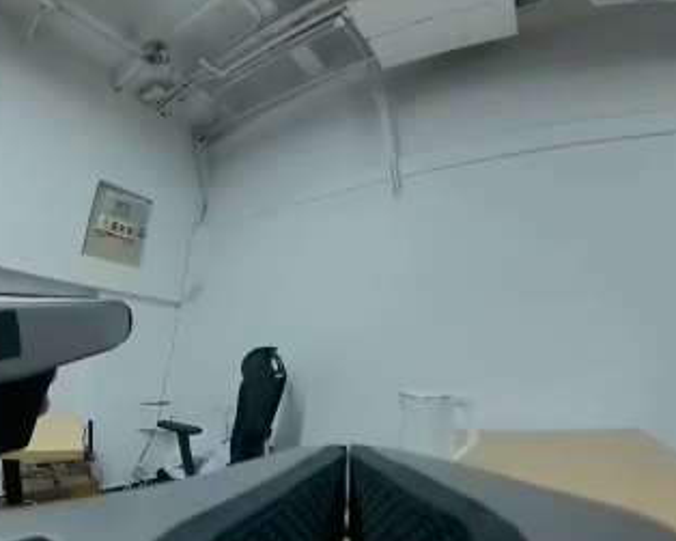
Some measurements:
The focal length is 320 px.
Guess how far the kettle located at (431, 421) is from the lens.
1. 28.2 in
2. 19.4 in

1

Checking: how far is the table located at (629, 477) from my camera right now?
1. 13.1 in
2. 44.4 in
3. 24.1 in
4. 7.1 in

3

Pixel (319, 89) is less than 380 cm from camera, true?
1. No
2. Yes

2

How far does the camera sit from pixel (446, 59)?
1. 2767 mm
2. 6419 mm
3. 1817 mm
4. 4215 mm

3

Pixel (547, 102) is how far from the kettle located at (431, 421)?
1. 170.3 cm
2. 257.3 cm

1

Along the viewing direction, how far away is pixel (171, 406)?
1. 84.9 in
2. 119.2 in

1

